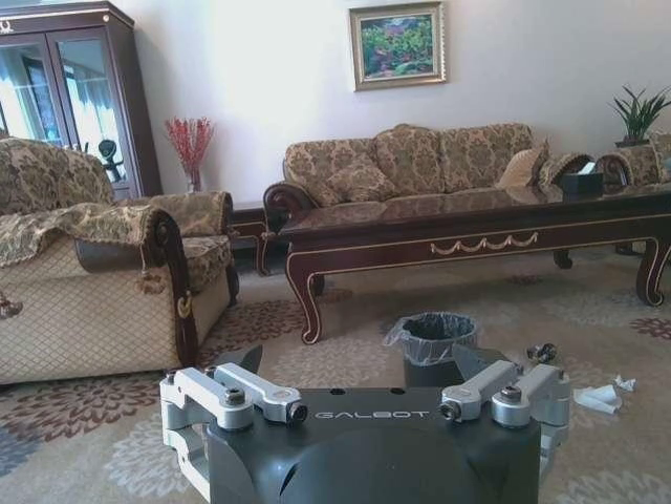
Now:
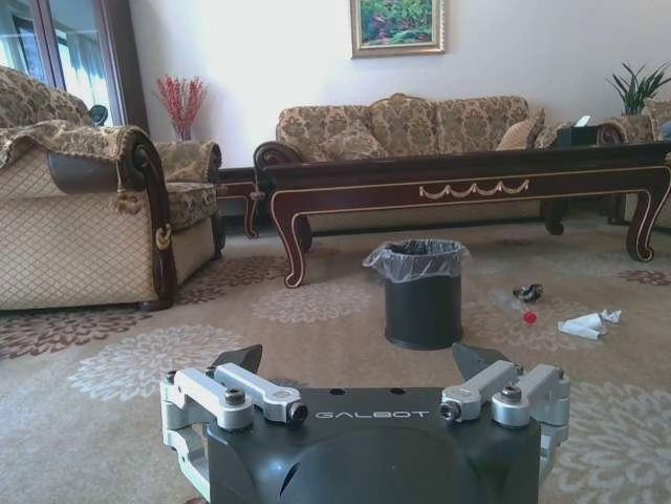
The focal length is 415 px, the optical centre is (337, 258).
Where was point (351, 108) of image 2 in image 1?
[356, 142]
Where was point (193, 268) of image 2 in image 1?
[211, 322]
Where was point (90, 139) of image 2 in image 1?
[115, 224]
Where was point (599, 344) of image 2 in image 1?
[615, 420]
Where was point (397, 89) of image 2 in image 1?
[401, 119]
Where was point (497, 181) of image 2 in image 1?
[506, 235]
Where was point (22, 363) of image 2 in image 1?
[58, 448]
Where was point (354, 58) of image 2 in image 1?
[358, 91]
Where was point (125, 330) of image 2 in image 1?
[152, 402]
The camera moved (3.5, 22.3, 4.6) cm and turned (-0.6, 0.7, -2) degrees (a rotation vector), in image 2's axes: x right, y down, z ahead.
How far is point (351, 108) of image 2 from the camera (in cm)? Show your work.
Same point in image 1: (356, 142)
Lens distortion: small
Without the rotation = (356, 142) rotated by (0.6, -0.7, 2) degrees = (355, 138)
Shift in y = 138 - 108 = 30 px
Pixels from centre = 138 - 258 = -120 px
Depth = (focal length * move down - pixels from centre * move ahead) / shift = (415 * 22.3 - (-120) * 4.6) / 30 = (9254.5 - (-552)) / 30 = 9806.5 / 30 = 326.9 cm
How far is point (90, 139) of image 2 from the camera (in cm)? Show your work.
Same point in image 1: (115, 224)
Lens distortion: small
Without the rotation = (115, 224) rotated by (0.6, -0.7, 2) degrees = (110, 212)
Shift in y = 212 - 139 = 73 px
Pixels from centre = 212 - 258 = -46 px
Depth = (focal length * move down - pixels from centre * move ahead) / shift = (415 * 22.3 - (-46) * 4.6) / 73 = (9254.5 - (-211.6)) / 73 = 9466.1 / 73 = 129.7 cm
